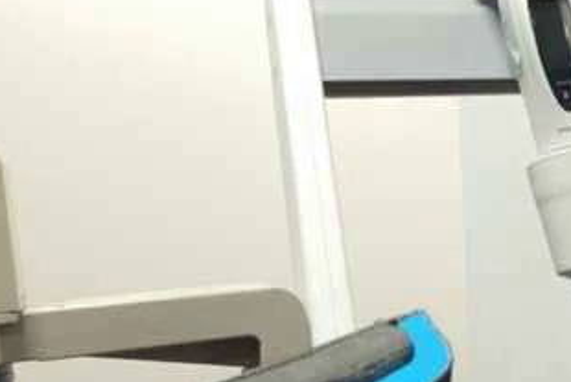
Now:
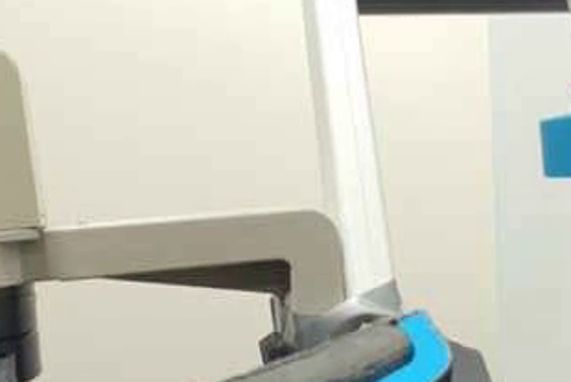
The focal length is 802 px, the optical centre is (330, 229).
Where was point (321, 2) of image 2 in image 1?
[290, 88]
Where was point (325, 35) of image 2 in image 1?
[293, 121]
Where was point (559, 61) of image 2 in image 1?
[523, 128]
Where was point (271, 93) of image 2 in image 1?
[250, 151]
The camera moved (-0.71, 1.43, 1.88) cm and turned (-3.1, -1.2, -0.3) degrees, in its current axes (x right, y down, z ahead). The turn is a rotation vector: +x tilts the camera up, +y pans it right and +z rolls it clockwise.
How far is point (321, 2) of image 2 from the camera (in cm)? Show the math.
Same point in image 1: (290, 88)
Lens distortion: small
Corrected for the turn = (290, 88) rotated by (3.1, 1.2, 0.3) degrees = (307, 43)
Parallax in y = 43 − 2 = 41 px
Pixels from centre = 43 − 229 = -186 px
Depth = (focal length × move down − pixels from centre × move ahead) ÷ parallax = (802 × 1.43 − (-186) × 1.88) ÷ 41 = (1146.86 − (-349.68)) ÷ 41 = 1496.54 ÷ 41 = 36.5 cm
